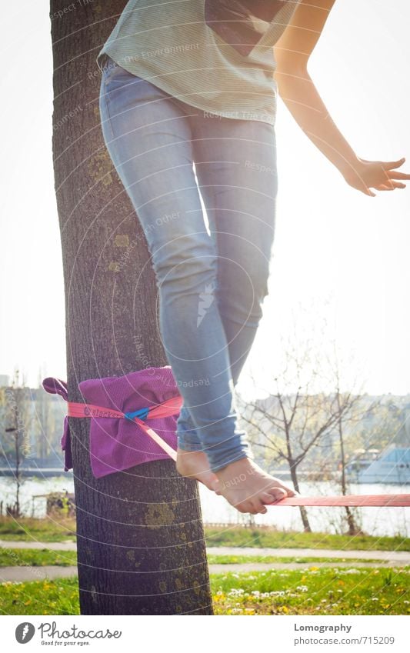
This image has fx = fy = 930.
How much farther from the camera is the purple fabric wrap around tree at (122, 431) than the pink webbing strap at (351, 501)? Looks like 0.37 m.
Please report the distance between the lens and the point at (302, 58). 2.54 m from the camera.
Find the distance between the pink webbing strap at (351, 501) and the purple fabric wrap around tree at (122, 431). Estimated: 0.65 m.
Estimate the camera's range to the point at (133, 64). Its depth is about 2.21 m.
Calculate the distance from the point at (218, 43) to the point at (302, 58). Approximately 0.38 m.
